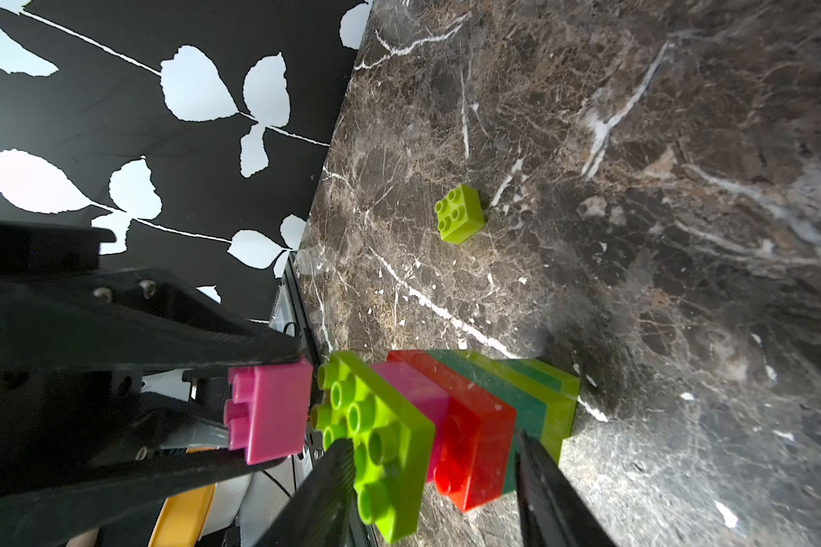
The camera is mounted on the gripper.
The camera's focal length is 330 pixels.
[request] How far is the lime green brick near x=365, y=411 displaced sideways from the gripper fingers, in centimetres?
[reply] left: 2.2 cm
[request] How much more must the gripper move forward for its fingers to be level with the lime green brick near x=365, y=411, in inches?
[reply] 0.5 in
